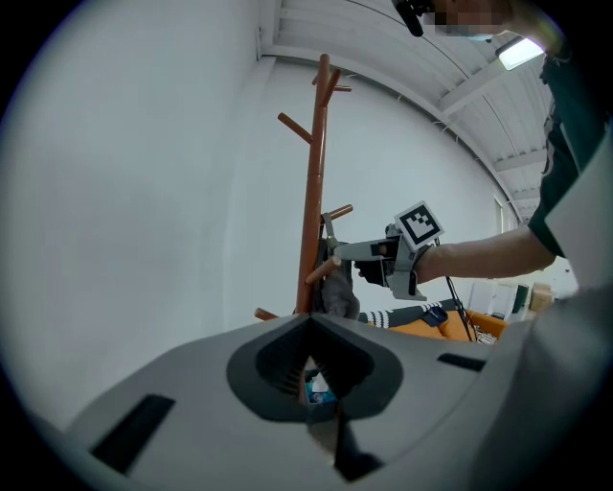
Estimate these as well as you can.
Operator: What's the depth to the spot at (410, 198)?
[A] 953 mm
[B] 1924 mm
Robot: [A] 953 mm
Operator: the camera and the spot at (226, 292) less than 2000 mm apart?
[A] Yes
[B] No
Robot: [A] Yes
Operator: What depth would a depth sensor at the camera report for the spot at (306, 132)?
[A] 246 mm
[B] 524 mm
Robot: [A] 246 mm
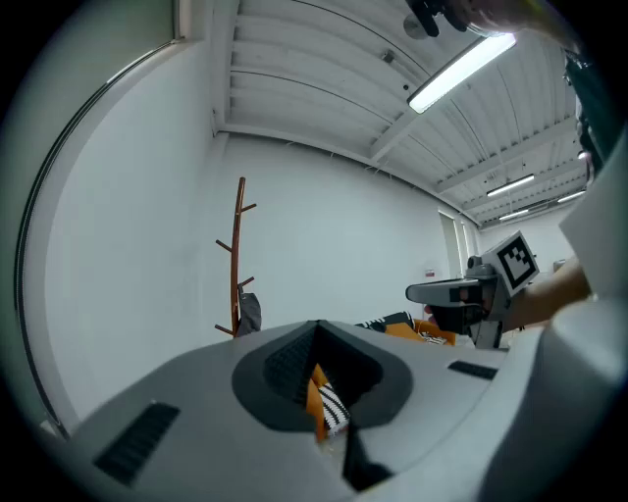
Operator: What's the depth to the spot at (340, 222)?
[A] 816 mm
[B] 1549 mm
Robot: [B] 1549 mm
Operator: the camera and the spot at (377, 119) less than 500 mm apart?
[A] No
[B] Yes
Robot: [A] No
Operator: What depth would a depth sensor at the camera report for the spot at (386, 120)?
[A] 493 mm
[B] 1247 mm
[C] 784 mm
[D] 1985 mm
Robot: [B] 1247 mm
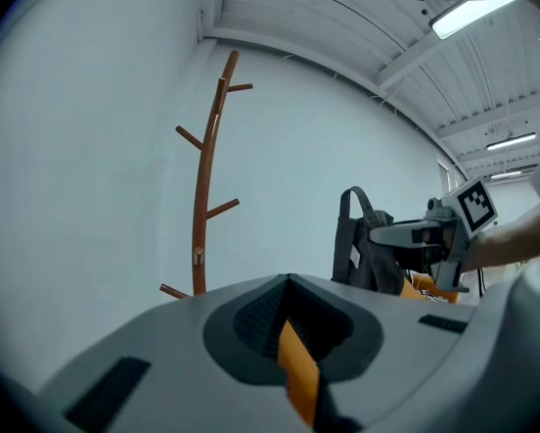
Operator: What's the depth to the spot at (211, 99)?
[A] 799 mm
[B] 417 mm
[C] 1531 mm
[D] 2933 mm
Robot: [A] 799 mm
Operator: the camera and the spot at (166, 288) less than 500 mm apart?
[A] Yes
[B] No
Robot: [A] Yes
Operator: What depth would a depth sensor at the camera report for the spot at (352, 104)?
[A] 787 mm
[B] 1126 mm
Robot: [B] 1126 mm
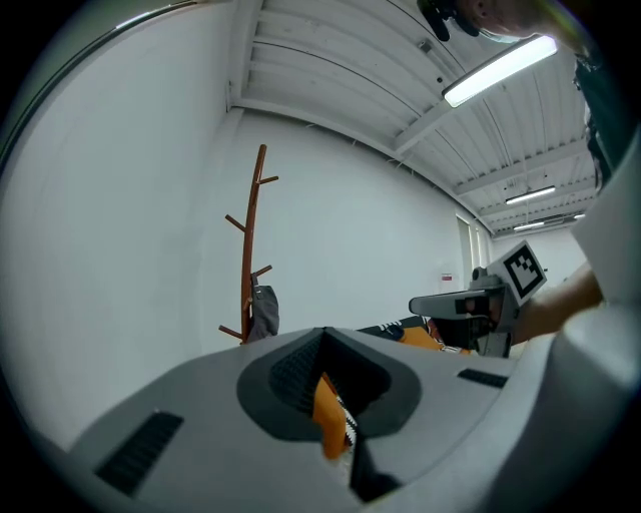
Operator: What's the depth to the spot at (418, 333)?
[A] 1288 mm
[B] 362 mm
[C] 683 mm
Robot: [A] 1288 mm
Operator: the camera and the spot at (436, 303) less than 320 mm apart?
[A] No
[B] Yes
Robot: [B] Yes
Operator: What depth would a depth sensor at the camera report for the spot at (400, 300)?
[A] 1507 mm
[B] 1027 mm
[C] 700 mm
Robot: [A] 1507 mm
